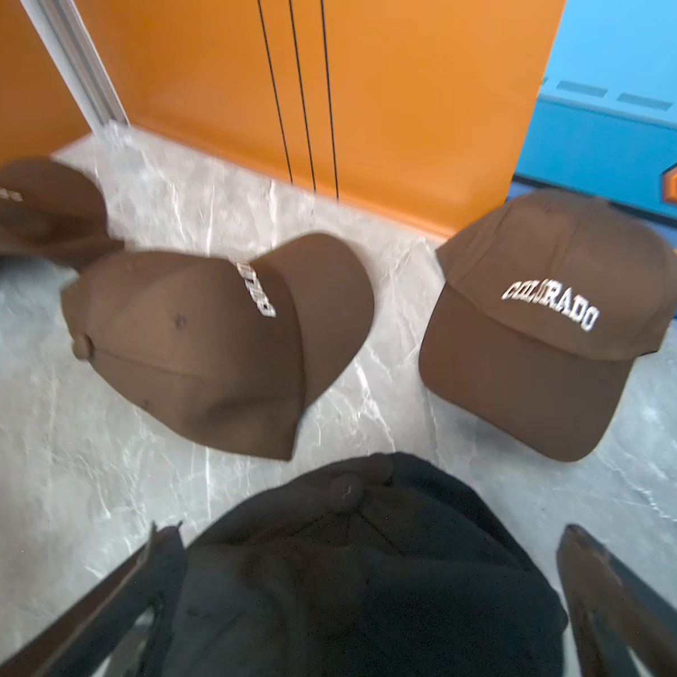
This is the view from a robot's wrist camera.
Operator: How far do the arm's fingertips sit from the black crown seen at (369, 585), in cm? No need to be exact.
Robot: 1
